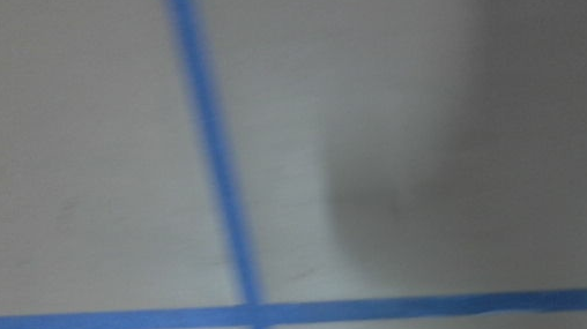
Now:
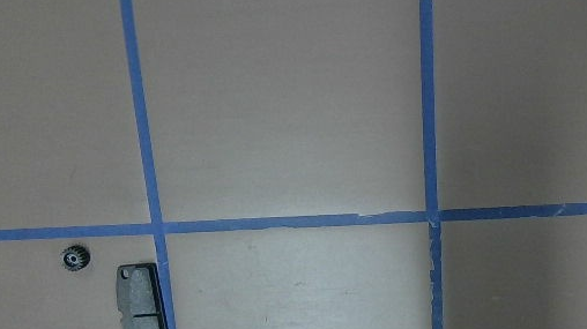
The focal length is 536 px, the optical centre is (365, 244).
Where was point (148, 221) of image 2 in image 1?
[234, 301]
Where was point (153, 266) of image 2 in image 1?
out of view
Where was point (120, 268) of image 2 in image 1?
out of view
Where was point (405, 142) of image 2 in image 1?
out of view
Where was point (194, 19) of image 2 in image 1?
out of view
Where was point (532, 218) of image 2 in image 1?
out of view
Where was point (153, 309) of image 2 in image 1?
out of view
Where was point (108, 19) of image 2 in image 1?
out of view
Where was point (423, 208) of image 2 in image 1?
out of view
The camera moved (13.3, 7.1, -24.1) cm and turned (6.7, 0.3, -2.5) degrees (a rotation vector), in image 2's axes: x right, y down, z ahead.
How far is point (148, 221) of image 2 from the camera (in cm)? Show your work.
Match in image 1: (234, 301)
Lens distortion: small
Without the rotation = (234, 301) rotated by (-6.7, -0.3, 2.5) degrees = (225, 360)
Disparity in y = 360 - 221 = 139 px
Pixels from centre = 360 - 244 = 116 px
Depth = (focal length * move down - pixels from centre * move ahead) / disparity = (536 * 7.1 - 116 * (-24.1)) / 139 = (3805.6 - (-2795.6)) / 139 = 6601.2 / 139 = 47.5 cm
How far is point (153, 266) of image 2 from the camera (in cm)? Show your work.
Match in image 1: out of view, so can't triangulate
Estimated depth ~ 47.7 cm
